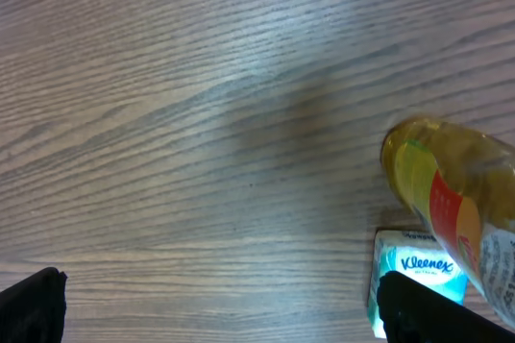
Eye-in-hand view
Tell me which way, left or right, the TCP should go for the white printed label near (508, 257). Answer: Hmm, right.
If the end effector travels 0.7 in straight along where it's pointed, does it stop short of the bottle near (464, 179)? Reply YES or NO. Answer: YES.
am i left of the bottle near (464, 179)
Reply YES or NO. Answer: YES.
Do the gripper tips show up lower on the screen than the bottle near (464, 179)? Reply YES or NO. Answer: YES.
